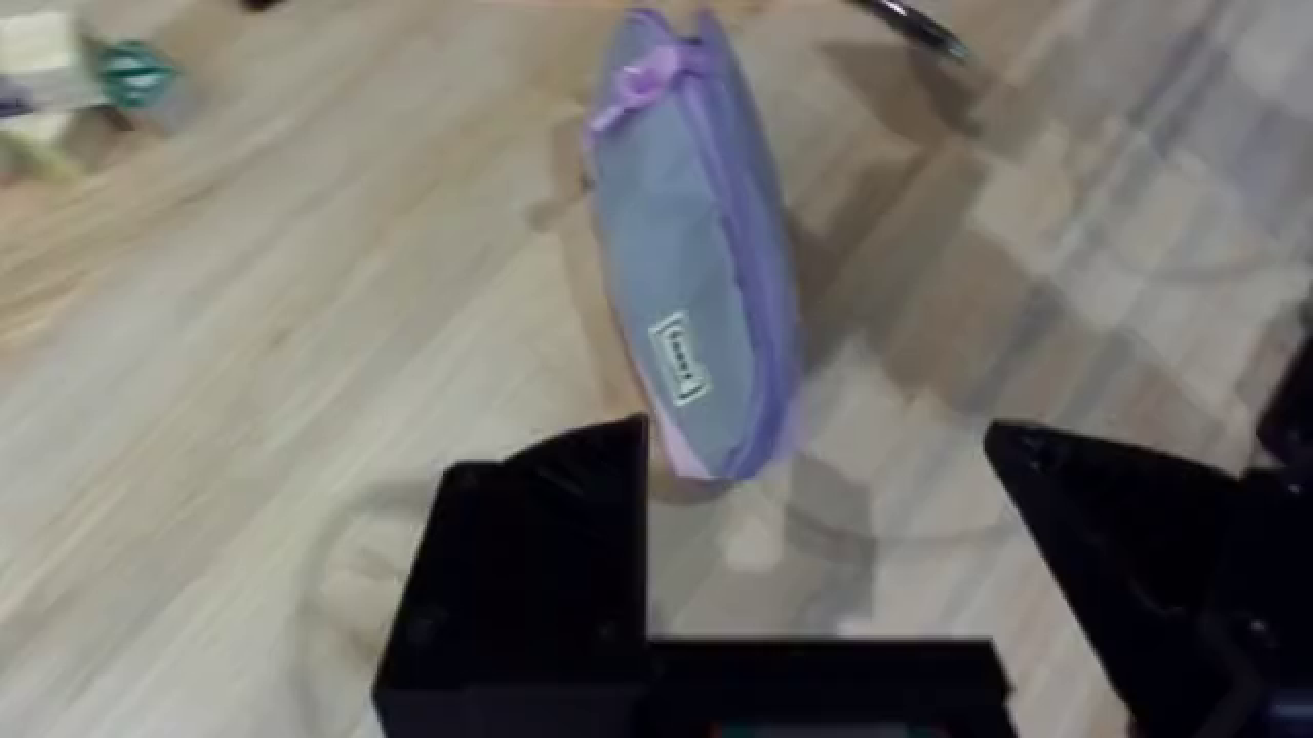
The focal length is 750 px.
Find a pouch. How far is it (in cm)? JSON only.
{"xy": [690, 267], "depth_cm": 32.4}
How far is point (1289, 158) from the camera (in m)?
0.480
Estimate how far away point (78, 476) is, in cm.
34.0
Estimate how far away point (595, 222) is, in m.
0.405
